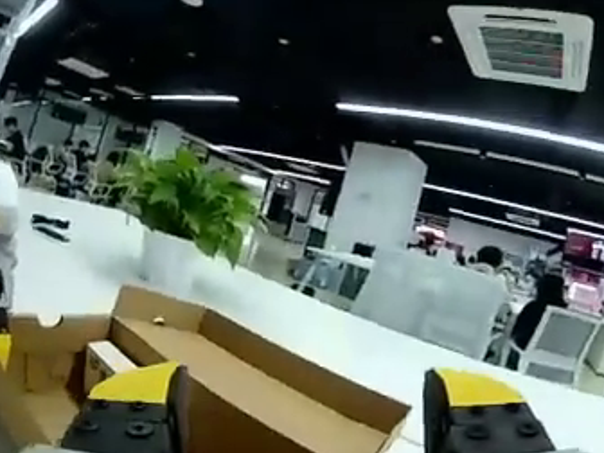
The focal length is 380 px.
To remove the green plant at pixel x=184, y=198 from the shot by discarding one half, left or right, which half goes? left
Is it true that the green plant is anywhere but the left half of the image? no
